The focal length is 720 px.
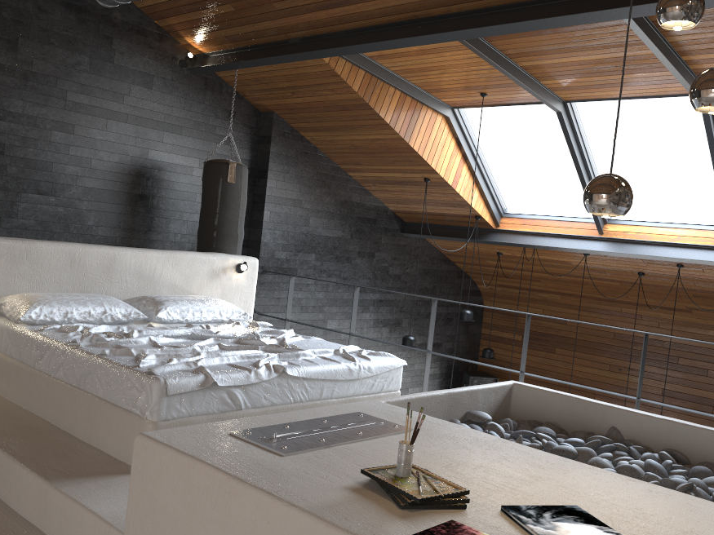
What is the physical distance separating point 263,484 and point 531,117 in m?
6.08

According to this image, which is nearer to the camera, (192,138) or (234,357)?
(234,357)

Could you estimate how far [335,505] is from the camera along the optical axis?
2.04 m

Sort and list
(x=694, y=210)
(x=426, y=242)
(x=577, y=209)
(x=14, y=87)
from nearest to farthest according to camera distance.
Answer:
(x=14, y=87) < (x=694, y=210) < (x=577, y=209) < (x=426, y=242)

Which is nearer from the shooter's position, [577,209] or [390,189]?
[577,209]

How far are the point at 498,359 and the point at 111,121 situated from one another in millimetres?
6882

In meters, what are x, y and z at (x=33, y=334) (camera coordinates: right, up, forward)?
(-1.81, -0.38, 4.05)

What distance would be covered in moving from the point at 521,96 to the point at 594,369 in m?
4.67

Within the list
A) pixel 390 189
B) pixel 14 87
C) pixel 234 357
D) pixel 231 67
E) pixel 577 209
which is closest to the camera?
pixel 234 357

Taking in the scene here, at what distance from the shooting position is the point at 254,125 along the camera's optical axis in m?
7.88

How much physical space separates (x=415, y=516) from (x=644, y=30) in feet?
13.6

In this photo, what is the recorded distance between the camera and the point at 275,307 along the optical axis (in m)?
8.10

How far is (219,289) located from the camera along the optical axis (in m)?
5.84

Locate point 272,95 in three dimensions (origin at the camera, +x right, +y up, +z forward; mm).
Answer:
(-872, 1765, 7447)

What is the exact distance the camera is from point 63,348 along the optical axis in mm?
3797

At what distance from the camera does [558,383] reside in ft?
34.2

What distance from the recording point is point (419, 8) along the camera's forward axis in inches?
205

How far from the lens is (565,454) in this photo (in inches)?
132

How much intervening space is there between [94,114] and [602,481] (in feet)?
18.0

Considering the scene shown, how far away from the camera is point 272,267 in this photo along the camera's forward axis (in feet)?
26.3

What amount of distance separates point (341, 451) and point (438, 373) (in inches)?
321

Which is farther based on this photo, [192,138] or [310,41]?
[192,138]

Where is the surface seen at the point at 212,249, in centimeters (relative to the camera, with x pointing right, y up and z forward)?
(-133, 17, 667)
